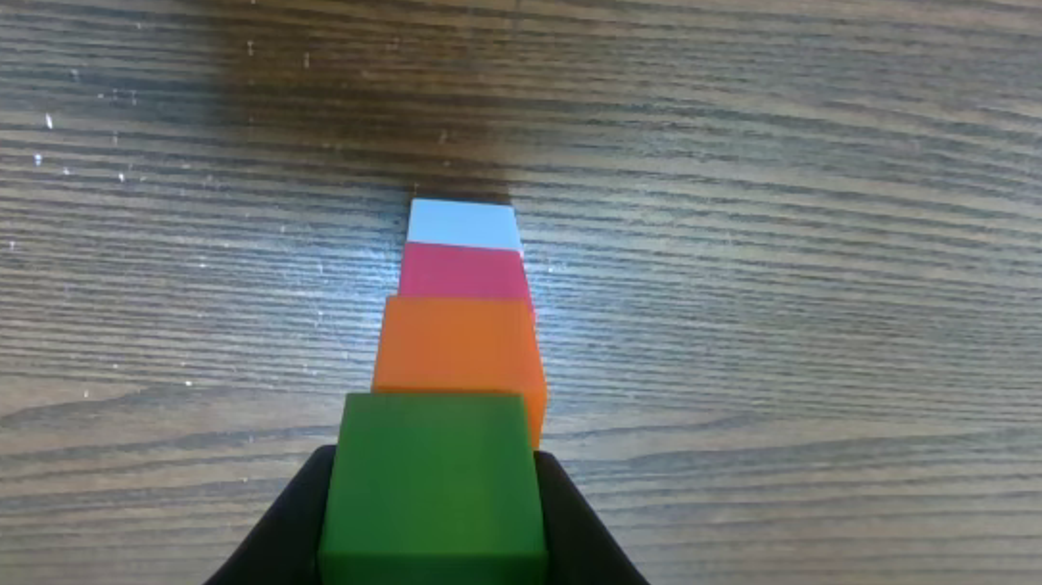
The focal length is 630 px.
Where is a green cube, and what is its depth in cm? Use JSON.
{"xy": [434, 551], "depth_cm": 7.0}
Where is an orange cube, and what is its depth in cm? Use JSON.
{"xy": [459, 342], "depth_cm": 10.1}
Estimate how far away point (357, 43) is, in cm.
14.1
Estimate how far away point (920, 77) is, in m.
0.143
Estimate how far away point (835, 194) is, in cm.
15.7
